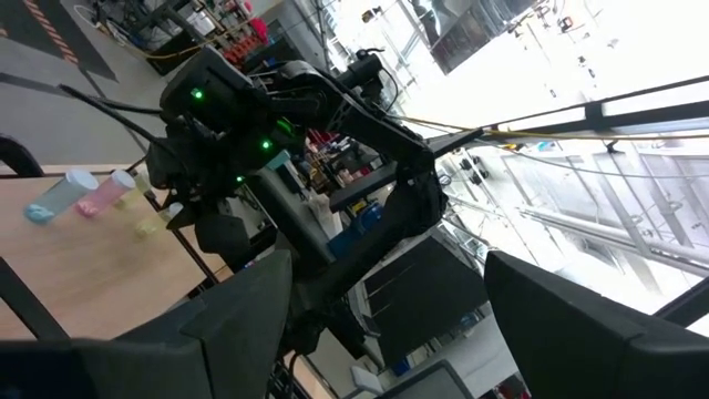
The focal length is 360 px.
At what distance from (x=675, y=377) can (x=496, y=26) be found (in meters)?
3.48

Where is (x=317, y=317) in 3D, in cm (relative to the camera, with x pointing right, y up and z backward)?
(-6.5, -18.4, -57.8)

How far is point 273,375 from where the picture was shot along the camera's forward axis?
603 mm

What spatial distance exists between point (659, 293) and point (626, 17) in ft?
8.33

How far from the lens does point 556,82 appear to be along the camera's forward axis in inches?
116.10

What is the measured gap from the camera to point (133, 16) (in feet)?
11.60

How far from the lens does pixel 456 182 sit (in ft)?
16.65

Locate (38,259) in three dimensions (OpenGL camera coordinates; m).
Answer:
(-0.288, -0.051, -0.320)

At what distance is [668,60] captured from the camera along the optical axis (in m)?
2.20

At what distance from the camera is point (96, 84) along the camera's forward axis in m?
2.58

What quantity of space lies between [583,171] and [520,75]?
1.13 m

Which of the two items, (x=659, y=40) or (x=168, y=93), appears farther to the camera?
(x=659, y=40)

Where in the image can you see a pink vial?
(104,191)

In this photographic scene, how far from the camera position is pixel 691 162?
2.50 m

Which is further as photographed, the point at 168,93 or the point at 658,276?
the point at 658,276

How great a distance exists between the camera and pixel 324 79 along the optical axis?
382mm

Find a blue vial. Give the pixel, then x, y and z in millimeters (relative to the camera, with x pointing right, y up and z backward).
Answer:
(62, 191), at (-281, 11, -337)

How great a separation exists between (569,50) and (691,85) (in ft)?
5.03
